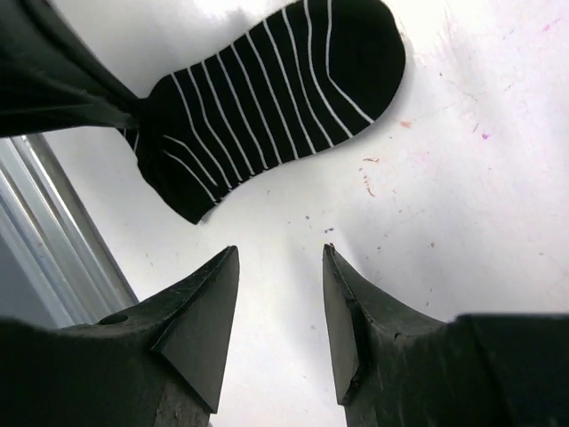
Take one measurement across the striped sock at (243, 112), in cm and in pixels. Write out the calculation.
True size ≈ 18.4 cm
Edges: (140, 170), (395, 29)
Apparent size = sqrt((395 - 140)^2 + (170 - 29)^2) = 291 px
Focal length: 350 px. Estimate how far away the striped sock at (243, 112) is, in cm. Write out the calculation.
Depth = focal length * true size / apparent size = 350 * 18.4 / 291 = 22.1 cm
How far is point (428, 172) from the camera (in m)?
0.20
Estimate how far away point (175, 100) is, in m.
0.23
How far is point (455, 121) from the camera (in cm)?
18.9
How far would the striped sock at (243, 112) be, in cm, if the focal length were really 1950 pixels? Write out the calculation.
Depth = focal length * true size / apparent size = 1950 * 18.4 / 291 = 123.3 cm
